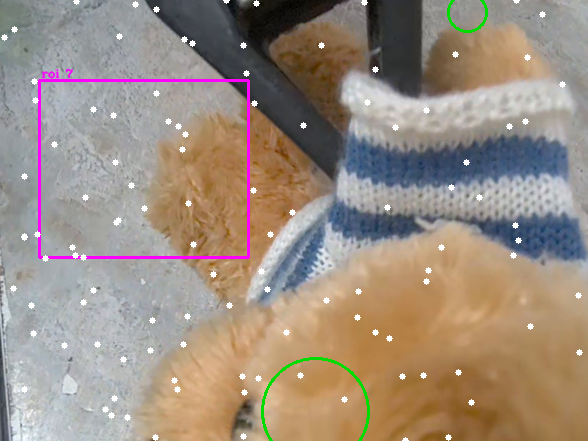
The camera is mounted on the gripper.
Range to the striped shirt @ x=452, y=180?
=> around 4.4 in
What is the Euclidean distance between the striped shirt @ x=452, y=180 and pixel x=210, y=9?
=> around 2.8 in
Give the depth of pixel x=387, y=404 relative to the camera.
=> around 2.4 in
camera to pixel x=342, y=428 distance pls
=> around 2.4 in
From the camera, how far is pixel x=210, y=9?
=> around 5.6 in
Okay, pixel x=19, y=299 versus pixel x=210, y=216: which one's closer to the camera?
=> pixel x=210, y=216
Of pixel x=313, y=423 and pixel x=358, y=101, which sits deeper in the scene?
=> pixel x=358, y=101
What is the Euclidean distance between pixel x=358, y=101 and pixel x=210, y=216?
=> around 2.7 in
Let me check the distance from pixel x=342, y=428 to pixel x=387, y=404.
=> around 0.2 in
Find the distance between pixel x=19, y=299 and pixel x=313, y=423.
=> around 9.8 in
